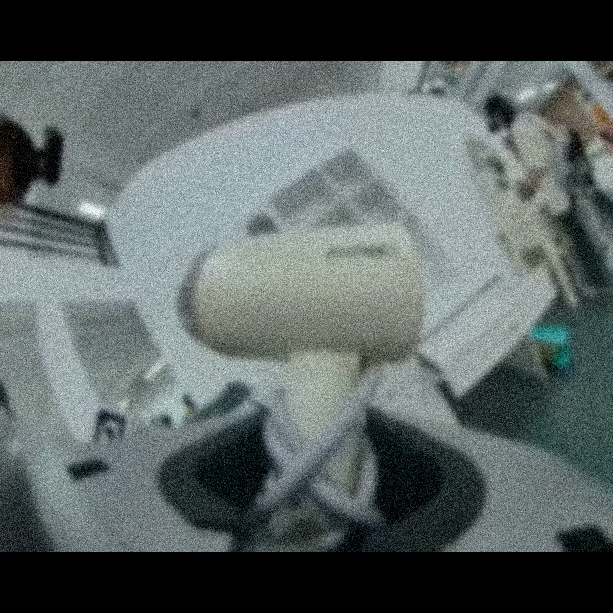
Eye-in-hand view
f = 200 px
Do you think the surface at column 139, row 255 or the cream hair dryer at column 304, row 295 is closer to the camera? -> Going with the cream hair dryer at column 304, row 295.
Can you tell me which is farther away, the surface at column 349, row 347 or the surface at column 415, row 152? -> The farther one is the surface at column 415, row 152.
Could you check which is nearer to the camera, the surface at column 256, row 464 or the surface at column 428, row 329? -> Pretty sure it's the surface at column 256, row 464.
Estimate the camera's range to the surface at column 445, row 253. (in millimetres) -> That's 1083 mm.
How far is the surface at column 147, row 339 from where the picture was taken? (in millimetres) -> About 2791 mm from the camera.
